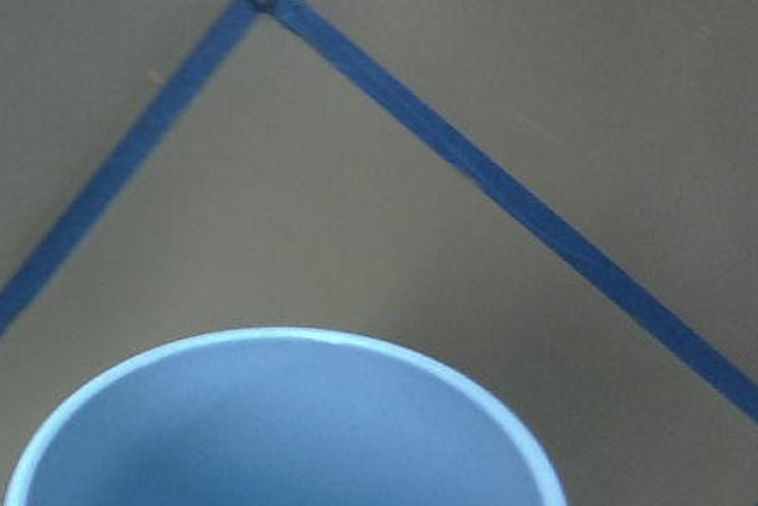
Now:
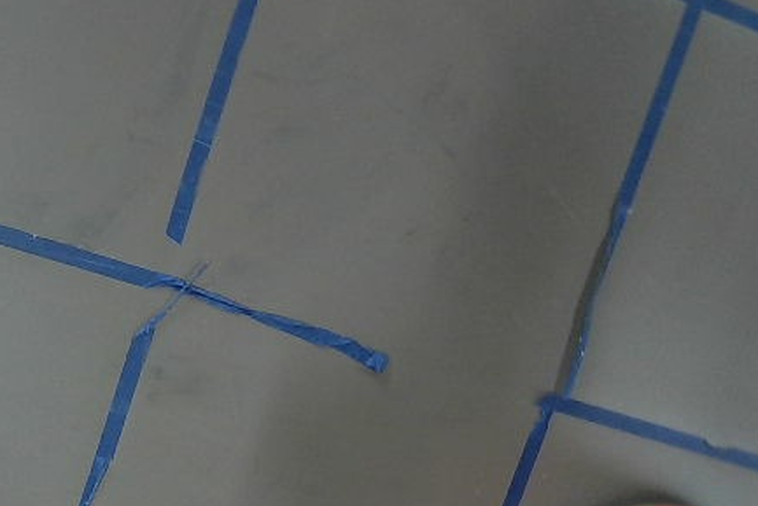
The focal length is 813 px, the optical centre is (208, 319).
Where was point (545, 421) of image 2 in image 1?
out of view
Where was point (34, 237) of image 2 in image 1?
out of view
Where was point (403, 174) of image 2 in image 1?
out of view
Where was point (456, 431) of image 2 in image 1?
out of view
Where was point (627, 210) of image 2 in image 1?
out of view
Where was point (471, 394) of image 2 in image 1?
out of view
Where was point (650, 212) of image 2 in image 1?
out of view
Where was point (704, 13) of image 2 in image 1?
out of view
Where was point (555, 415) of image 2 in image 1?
out of view
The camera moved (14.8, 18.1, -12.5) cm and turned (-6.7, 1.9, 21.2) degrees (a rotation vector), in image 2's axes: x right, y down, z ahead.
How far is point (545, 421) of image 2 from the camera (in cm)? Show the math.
In image 1: out of view, so can't triangulate
Estimated depth ≈ 47.2 cm
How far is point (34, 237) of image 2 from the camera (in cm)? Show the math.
In image 1: out of view, so can't triangulate
Estimated depth ≈ 42.3 cm
